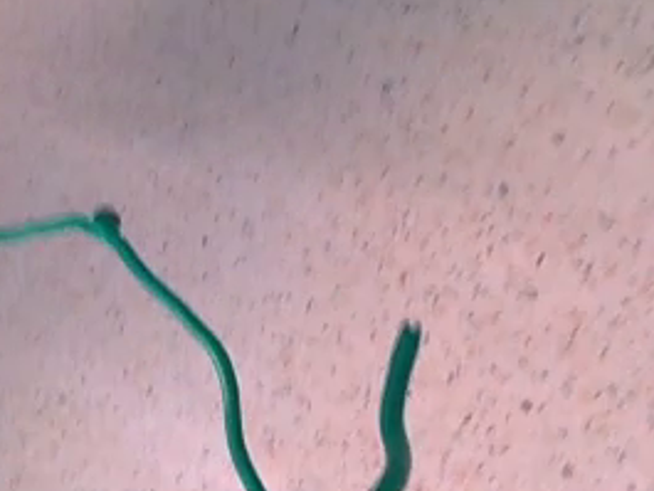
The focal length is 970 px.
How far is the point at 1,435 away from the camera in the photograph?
1.732 feet

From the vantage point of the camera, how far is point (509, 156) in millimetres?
346

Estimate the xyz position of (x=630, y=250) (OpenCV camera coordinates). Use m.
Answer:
(0.096, 0.001, 0.313)

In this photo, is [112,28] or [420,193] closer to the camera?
[420,193]

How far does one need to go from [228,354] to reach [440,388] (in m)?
0.110

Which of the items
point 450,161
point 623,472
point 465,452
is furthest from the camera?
point 450,161

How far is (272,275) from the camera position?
1.358ft

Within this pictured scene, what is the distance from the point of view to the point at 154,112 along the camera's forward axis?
19.13 inches

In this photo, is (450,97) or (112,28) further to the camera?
(112,28)

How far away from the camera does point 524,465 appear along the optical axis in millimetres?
326

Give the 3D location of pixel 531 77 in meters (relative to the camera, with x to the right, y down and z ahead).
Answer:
(0.073, -0.060, 0.344)

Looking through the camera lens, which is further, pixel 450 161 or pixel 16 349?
pixel 16 349

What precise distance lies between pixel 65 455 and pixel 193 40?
0.708 ft

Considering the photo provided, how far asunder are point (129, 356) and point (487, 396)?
19.7cm

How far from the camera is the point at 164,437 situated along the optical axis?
442 mm

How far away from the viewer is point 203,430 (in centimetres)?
42.6

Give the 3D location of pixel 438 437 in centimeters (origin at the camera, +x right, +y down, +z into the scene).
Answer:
(3.8, 6.7, 34.9)

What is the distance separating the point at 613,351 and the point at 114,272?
263mm

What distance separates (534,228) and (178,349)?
7.27 inches

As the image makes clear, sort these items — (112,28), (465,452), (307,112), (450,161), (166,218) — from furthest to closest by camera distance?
(112,28), (166,218), (307,112), (450,161), (465,452)

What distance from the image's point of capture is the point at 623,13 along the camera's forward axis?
325 mm

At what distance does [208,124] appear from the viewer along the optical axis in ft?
1.498

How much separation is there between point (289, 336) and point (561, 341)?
12.1 cm
